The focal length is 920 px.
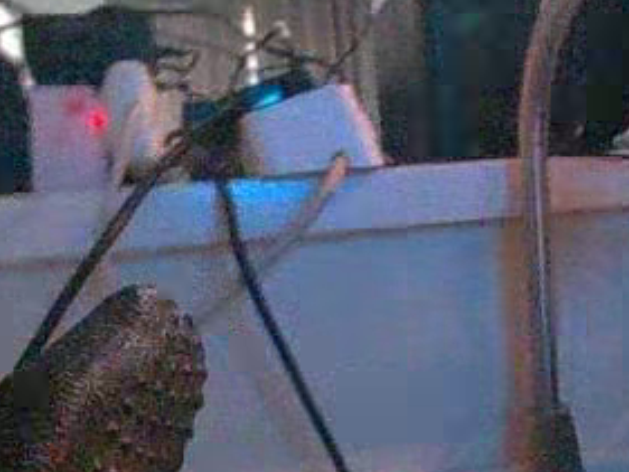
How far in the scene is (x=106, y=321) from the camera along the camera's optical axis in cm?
9.3

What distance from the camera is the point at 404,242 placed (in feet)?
1.74

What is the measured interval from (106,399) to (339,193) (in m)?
0.44

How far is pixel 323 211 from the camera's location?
1.690ft

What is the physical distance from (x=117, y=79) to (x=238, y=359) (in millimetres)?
169

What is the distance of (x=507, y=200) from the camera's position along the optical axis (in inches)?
20.81

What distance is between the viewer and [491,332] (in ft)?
1.77

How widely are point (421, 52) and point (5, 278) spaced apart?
317 mm

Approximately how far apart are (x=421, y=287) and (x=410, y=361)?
0.04m

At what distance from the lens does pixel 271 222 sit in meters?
0.50

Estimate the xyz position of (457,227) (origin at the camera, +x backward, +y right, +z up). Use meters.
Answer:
(-0.535, 0.086, 0.005)

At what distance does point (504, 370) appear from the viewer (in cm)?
54.4

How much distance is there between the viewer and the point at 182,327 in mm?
100

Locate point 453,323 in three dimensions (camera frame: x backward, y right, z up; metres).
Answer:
(-0.536, 0.084, -0.052)

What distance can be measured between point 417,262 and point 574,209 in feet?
0.33

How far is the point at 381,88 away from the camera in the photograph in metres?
0.73

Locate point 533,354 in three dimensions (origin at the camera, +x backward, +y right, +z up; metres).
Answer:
(-0.507, 0.126, -0.068)
